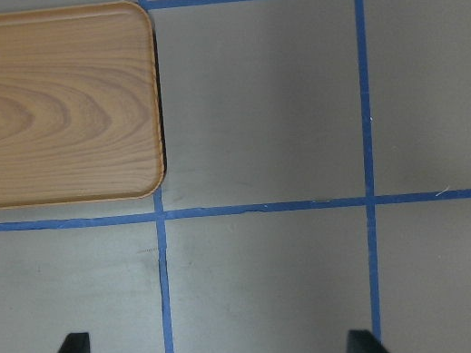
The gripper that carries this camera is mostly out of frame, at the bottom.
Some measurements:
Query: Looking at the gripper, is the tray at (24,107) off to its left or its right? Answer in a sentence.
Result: In this image, the tray at (24,107) sits on the gripper's left.
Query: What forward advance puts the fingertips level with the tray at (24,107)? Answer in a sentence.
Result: The forward distance from the fingertips along the approach axis to the tray at (24,107) is 13.5 in.
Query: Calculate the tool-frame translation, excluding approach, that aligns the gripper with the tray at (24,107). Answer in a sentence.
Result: It's 7.8 in left and 4.7 in up in the gripper's frame.
